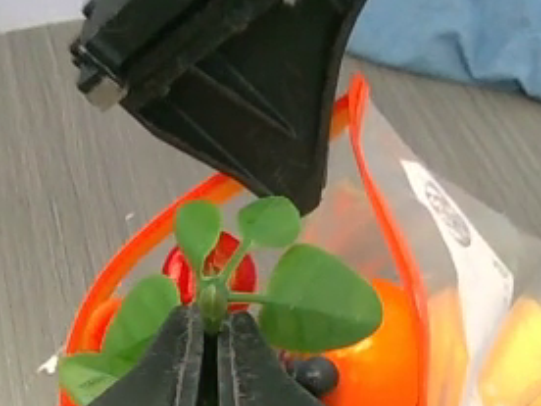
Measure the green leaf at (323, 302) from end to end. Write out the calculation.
Actual size ≈ 2.0 cm
Opposite edges: (299, 351), (343, 263)
Size in the image = √((343 - 299)² + (351 - 263)²) = 98 px
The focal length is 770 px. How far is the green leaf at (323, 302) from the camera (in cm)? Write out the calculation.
Depth = focal length × actual size / size in the image = 770 × 2.0 / 98 = 15.7 cm
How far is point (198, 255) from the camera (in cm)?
15.6
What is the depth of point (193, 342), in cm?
12.3
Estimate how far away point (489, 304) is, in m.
0.26
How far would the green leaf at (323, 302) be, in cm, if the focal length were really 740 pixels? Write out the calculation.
Depth = focal length × actual size / size in the image = 740 × 2.0 / 98 = 15.1 cm
